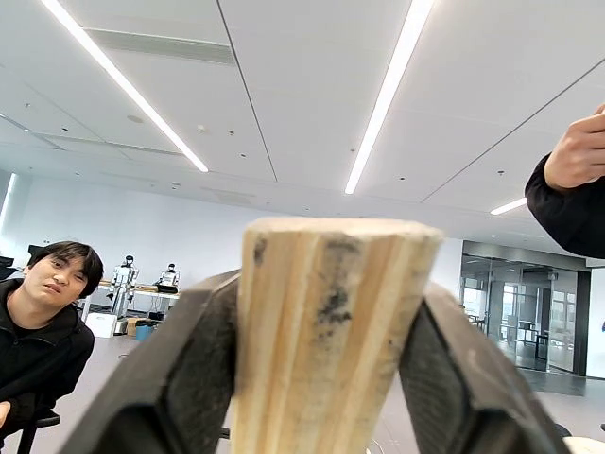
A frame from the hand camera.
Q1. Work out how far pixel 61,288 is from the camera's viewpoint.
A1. 90.9 cm

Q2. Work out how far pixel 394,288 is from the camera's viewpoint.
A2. 6.6 cm

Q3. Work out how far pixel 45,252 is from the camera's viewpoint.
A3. 92.7 cm

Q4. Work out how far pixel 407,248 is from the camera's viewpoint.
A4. 6.3 cm

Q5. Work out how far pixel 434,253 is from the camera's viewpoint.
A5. 6.5 cm

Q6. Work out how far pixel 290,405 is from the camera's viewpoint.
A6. 7.5 cm

